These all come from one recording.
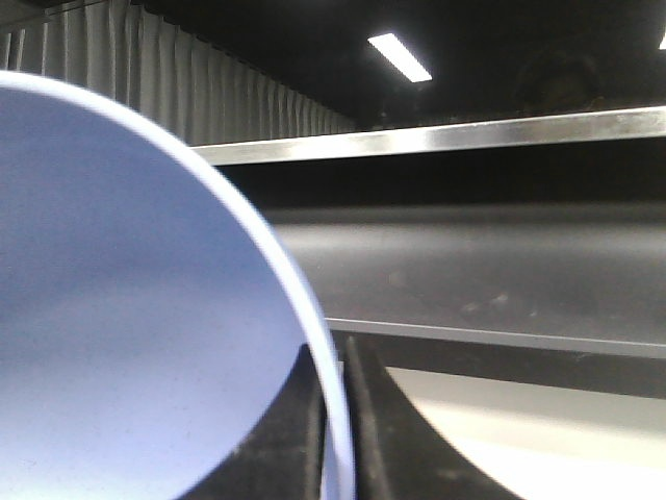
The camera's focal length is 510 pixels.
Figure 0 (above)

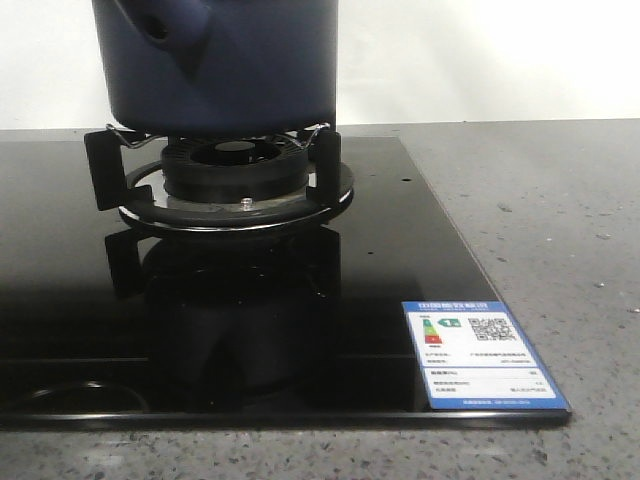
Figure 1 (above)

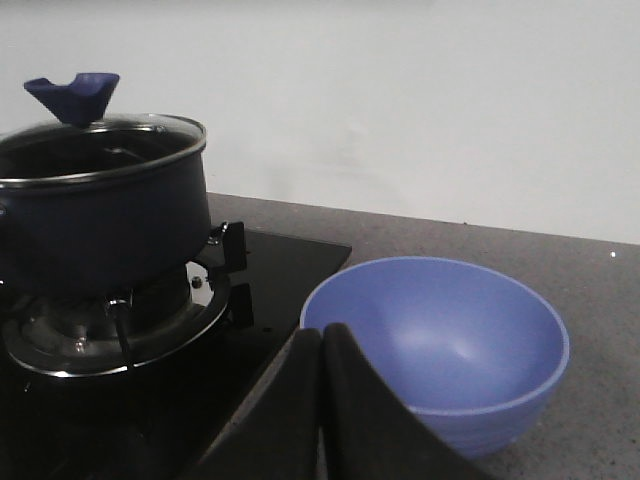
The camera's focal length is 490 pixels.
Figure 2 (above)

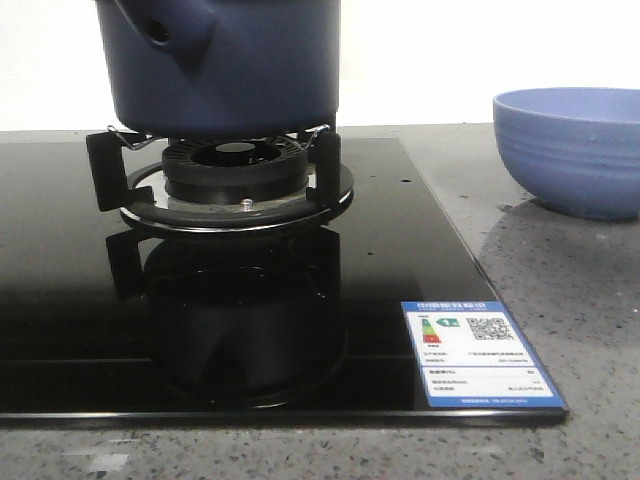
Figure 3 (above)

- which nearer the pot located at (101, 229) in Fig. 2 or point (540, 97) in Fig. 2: the pot located at (101, 229) in Fig. 2
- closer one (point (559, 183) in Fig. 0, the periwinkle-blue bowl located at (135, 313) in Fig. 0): the periwinkle-blue bowl located at (135, 313) in Fig. 0
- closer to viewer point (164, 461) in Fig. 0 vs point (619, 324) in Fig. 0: point (164, 461) in Fig. 0
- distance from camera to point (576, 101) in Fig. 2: 486 mm
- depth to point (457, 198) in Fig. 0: 340 mm
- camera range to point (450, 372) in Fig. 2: 334 mm
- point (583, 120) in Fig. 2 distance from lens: 491 mm
